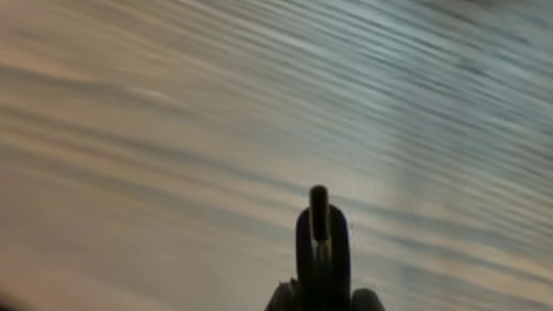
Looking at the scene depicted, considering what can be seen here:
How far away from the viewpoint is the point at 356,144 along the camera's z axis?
136 mm

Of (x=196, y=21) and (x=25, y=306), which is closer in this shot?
(x=196, y=21)

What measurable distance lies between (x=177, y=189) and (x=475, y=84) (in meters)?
0.098

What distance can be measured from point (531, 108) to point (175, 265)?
14.4 cm

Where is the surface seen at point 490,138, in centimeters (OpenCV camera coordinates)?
(4.4, -0.3, 11.9)

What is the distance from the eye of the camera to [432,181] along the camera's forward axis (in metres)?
0.136

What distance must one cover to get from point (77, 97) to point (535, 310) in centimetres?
13.3

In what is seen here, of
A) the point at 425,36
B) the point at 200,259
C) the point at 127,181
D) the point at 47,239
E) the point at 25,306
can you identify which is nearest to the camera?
the point at 425,36

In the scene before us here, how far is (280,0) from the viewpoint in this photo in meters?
0.114

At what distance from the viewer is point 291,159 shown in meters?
0.150

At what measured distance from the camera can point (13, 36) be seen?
156 millimetres

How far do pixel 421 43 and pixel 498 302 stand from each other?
0.087 meters

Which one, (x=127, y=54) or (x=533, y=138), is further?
(x=127, y=54)

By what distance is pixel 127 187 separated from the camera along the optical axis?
0.628 feet

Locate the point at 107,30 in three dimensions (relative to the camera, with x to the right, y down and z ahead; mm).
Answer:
(-38, -29, 140)

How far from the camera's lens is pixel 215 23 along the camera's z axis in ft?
0.412

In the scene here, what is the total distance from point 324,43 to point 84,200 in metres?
0.121

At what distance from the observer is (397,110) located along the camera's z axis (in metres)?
0.124

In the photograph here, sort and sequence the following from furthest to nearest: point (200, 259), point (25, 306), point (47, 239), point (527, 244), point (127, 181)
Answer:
1. point (25, 306)
2. point (47, 239)
3. point (200, 259)
4. point (127, 181)
5. point (527, 244)

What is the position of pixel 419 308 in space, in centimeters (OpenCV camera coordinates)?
(4.3, 4.5, 17.9)

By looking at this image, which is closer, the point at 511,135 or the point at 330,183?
the point at 511,135

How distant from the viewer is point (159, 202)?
0.190 meters
